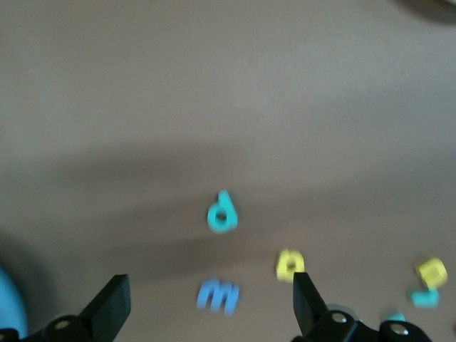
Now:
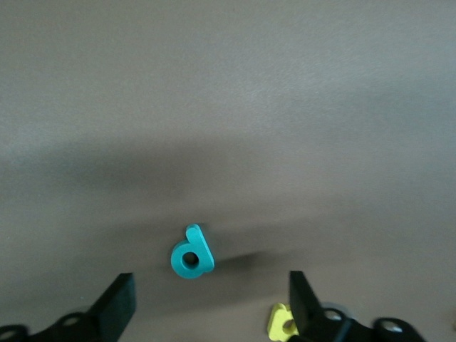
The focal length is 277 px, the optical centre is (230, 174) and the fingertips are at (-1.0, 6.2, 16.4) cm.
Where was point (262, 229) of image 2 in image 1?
[275, 197]
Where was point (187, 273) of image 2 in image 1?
[218, 227]
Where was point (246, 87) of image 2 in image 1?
[259, 97]
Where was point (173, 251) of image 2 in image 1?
[208, 211]
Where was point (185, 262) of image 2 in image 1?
[217, 218]
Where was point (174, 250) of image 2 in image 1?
[209, 210]
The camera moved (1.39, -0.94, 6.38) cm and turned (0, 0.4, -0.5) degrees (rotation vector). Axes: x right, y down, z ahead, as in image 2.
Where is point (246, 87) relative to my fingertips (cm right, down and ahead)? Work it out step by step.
Same point in image 1: (259, 97)
Lens distortion: small
Corrected for the turn = (259, 97) rotated by (0, -0.4, 0.5) degrees = (258, 97)
Parallax in x = 258 − 246 = 12 px
Pixels from centre = 258 − 230 = 28 px
Depth = (focal length × move right − pixels from centre × move ahead) ÷ parallax = (277 × 1.39 − 28 × 6.38) ÷ 12 = (385.03 − 178.64) ÷ 12 = 206.39 ÷ 12 = 17.2 cm
Right of the camera = (x − centre x) × depth ÷ focal length = (246 − 230) × 17.2 ÷ 277 = 1.0 cm
Down from the camera = (y − centre y) × depth ÷ focal length = (87 − 174) × 17.2 ÷ 277 = -5.4 cm
From the fingertips = (right, down, depth) − fingertips = (1.0, -5.4, 17.2) − (-1.0, 6.2, 16.4) = (2.0, -11.6, 0.8) cm
Between the fingers? no
